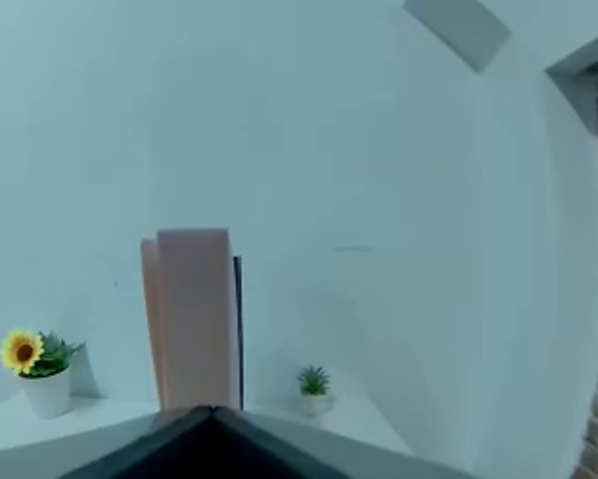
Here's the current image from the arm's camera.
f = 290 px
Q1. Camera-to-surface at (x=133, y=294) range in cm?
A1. The surface at (x=133, y=294) sits about 48.1 centimetres away.

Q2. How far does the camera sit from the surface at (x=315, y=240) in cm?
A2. Close to 54.9 centimetres.

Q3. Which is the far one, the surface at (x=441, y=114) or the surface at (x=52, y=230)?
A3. That would be the surface at (x=441, y=114).

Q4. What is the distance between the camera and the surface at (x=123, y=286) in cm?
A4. Its depth is about 47.9 centimetres.

